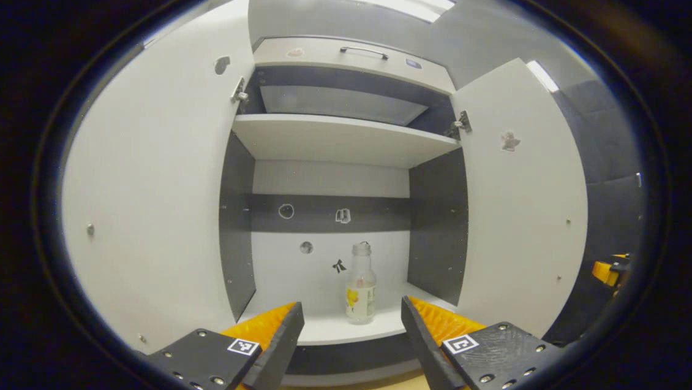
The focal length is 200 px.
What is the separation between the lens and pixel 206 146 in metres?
0.21

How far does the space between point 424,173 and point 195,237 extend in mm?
590

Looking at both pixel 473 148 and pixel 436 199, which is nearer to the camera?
pixel 473 148

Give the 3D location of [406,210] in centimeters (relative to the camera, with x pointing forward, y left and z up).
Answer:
(63.8, -20.6, -5.6)

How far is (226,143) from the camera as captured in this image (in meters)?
0.28

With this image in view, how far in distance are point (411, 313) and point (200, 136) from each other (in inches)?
11.94

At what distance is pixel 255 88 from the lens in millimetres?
366

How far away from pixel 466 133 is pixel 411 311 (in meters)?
0.44

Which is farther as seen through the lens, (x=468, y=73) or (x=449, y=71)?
(x=449, y=71)

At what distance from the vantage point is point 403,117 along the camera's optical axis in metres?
0.60

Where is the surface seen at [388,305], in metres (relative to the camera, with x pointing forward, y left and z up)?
(0.434, -0.114, -0.331)

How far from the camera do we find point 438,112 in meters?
0.47

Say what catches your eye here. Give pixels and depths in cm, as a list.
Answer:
- cabinet (345, 140): 42.9 cm
- bottle (361, 284): 35.6 cm

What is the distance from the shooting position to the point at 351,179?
60.5 cm

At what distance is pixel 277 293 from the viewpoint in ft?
1.64

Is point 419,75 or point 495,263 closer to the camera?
point 495,263

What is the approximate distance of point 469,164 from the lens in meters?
0.37
